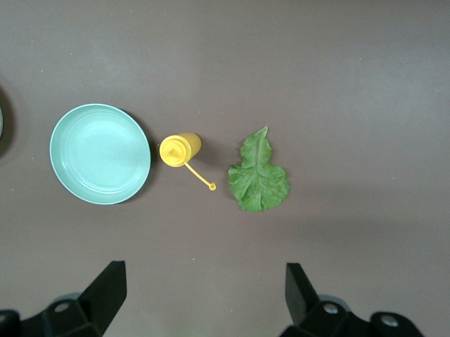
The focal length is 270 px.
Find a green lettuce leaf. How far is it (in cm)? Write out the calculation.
Location: (260, 186)
Edges: (243, 144), (269, 208)
Apparent size = √((269 - 243)² + (208 - 144)²) = 69 px
True size ≈ 14.2 cm
Depth = focal length × true size / apparent size = 270 × 14.2 / 69 = 55.6 cm
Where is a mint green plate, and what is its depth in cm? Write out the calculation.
Location: (99, 145)
Edges: (50, 154), (150, 154)
Apparent size = 150 - 50 = 100 px
True size ≈ 19.8 cm
Depth = focal length × true size / apparent size = 270 × 19.8 / 100 = 53.5 cm
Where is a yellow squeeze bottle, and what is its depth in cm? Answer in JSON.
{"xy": [178, 149], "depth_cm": 39.3}
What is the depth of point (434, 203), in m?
0.550
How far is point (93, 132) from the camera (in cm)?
53.7
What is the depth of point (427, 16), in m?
0.486
